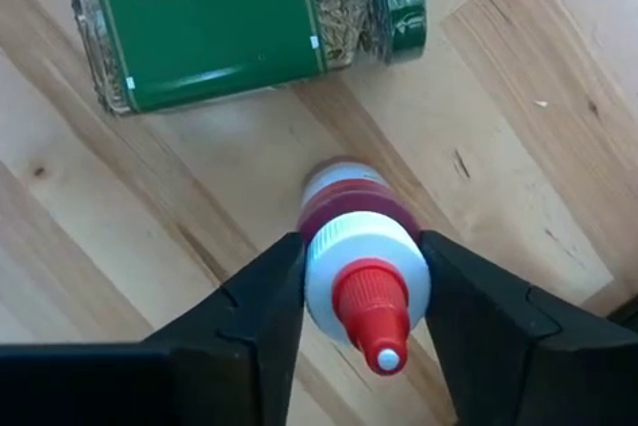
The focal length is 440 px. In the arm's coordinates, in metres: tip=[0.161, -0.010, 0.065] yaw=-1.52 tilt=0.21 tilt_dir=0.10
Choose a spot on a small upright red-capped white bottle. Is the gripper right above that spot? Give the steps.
Small upright red-capped white bottle: pixel (358, 264)
Spot straight below the gripper: (370, 256)
Error right in the image ≈ -0.004 m
Error up in the image ≈ 0.005 m
Image right, in the arm's axes = (cos(yaw), sin(yaw)) = (cos(-1.52), sin(-1.52)) = (0.051, -0.999)
Image up, in the arm's axes = (-sin(yaw), cos(yaw)) = (0.999, 0.051)
Move = error right × image right + error up × image up = -0.004 × (0.051, -0.999) + 0.005 × (0.999, 0.051) = (0.005, 0.004) m
New position = tip + move = (0.161, -0.010) + (0.005, 0.004) = (0.166, -0.006) m
Length of the move = √(0.005² + 0.004²) = 0.006 m
Lined up (within 0.02 m)? 0.006 < 0.02, so yes
